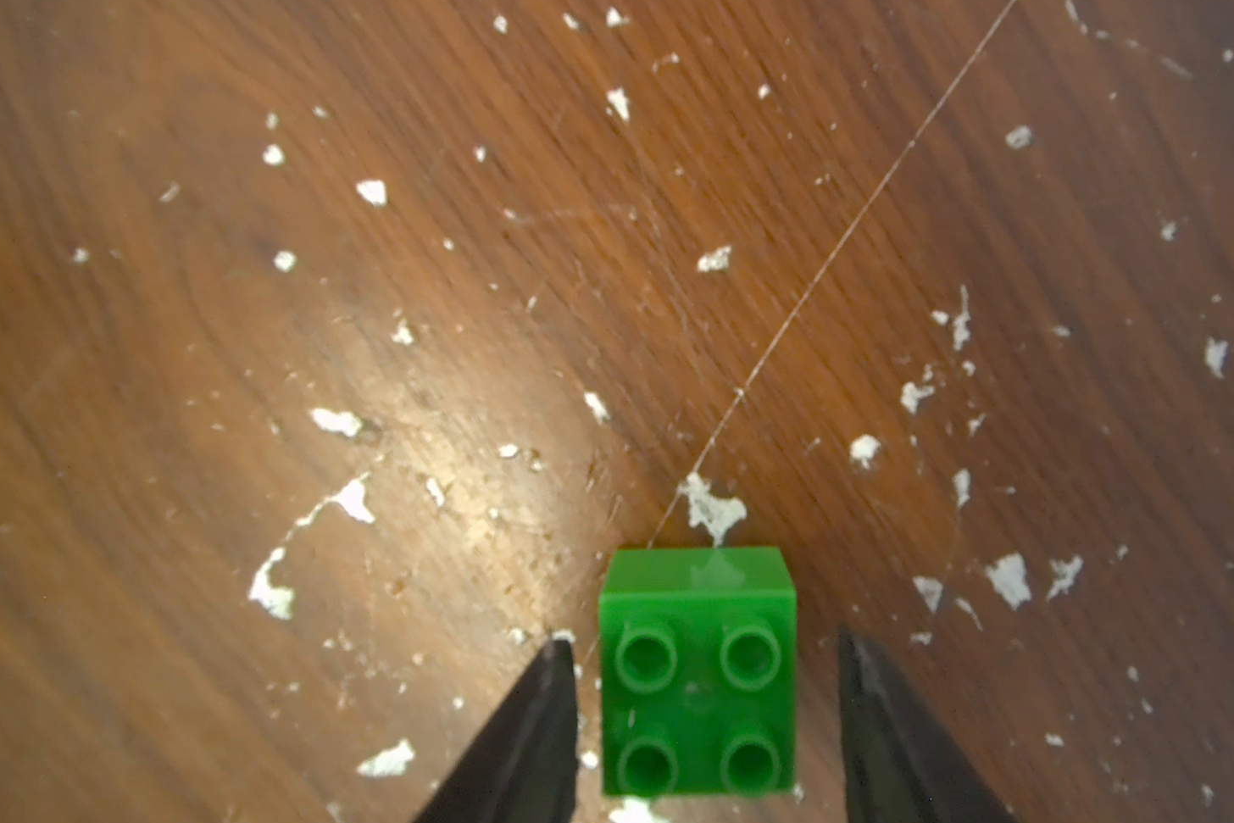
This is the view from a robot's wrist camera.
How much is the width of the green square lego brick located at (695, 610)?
roughly 30 mm

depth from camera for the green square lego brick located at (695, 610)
roughly 90 mm

